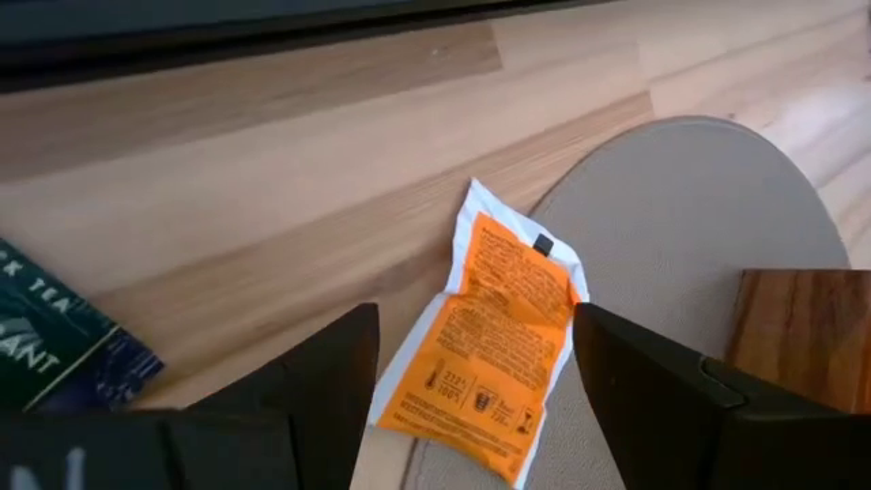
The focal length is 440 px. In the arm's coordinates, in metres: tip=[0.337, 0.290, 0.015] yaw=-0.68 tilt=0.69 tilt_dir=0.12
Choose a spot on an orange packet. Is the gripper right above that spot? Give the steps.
Orange packet: pixel (493, 345)
Going straight down, the gripper lands at: (449, 323)
Offset right in the image: about 0.015 m
Offset up in the image: about -0.006 m
Image right, in the arm's axes = (cos(yaw), sin(yaw)) = (cos(-0.68), sin(-0.68)) = (0.778, -0.629)
Image up, in the arm's axes = (-sin(yaw), cos(yaw)) = (0.629, 0.778)
Move = offset right * image right + offset up * image up = 0.015 * (0.778, -0.629) + (-0.006) * (0.629, 0.778) = (0.008, -0.014) m
Goal = tip + move = (0.337, 0.290) + (0.008, -0.014) = (0.345, 0.276) m
Distance to move = sqrt(0.008^2 + (-0.014)^2) = 0.016 m
Lined up (within 0.02 m)? 0.016 < 0.02, so yes
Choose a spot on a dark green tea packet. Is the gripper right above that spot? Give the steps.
Dark green tea packet: pixel (55, 357)
Going straight down, the gripper lands at: (449, 323)
Offset right in the image: about -0.085 m
Offset up in the image: about -0.005 m
Image right, in the arm's axes = (cos(yaw), sin(yaw)) = (cos(-0.68), sin(-0.68)) = (0.778, -0.629)
Image up, in the arm's axes = (-sin(yaw), cos(yaw)) = (0.629, 0.778)
Move = offset right * image right + offset up * image up = -0.085 * (0.778, -0.629) + (-0.005) * (0.629, 0.778) = (-0.069, 0.050) m
Goal = tip + move = (0.337, 0.290) + (-0.069, 0.050) = (0.268, 0.340) m
Distance to move = sqrt((-0.069)^2 + 0.050^2) = 0.085 m
Lined up (within 0.02 m)? 0.085 >= 0.02, so no
